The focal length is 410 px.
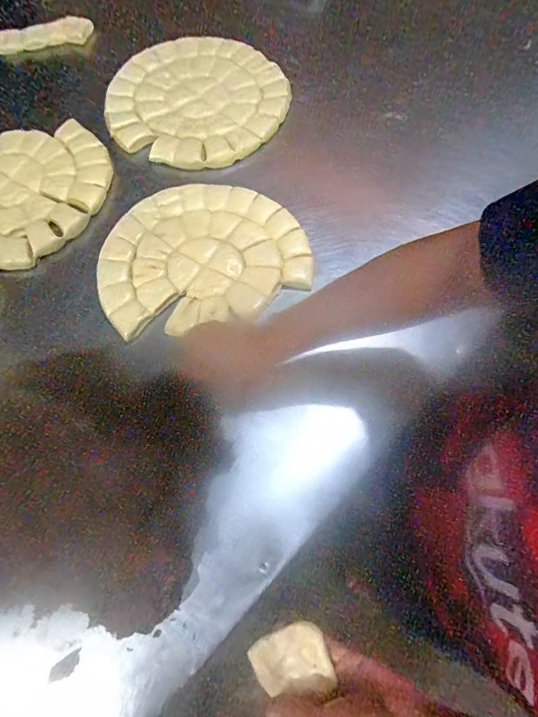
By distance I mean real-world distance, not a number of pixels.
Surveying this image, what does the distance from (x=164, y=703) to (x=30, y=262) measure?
63.6 centimetres

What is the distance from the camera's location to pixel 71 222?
0.68 meters

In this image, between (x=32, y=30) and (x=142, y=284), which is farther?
(x=32, y=30)

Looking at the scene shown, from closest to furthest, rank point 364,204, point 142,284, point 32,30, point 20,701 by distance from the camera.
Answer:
point 20,701 → point 142,284 → point 364,204 → point 32,30

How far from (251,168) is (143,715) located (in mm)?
816

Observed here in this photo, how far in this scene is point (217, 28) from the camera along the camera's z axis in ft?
2.80

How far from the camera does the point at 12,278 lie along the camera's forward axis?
2.122 ft

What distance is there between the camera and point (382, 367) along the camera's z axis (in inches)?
20.10

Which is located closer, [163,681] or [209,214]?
[163,681]

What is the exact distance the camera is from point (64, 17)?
0.88 metres

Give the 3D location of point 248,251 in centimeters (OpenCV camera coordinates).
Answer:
(-3.2, -17.2, 65.9)

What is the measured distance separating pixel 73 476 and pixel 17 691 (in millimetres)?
239

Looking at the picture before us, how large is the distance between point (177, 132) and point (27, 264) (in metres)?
0.35

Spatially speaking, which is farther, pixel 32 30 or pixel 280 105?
pixel 32 30

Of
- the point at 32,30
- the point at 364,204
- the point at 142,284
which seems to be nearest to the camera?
the point at 142,284

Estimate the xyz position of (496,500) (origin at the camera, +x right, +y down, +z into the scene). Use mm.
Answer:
(171, 106, 307)

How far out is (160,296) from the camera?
628 mm

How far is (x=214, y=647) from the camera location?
0.48 metres

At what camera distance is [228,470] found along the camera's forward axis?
55.5 cm

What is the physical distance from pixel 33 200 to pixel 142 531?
566 millimetres

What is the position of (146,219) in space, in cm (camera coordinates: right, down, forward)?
(-20.3, -23.0, 67.7)

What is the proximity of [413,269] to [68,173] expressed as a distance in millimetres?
610

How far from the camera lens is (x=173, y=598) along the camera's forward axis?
0.50 meters
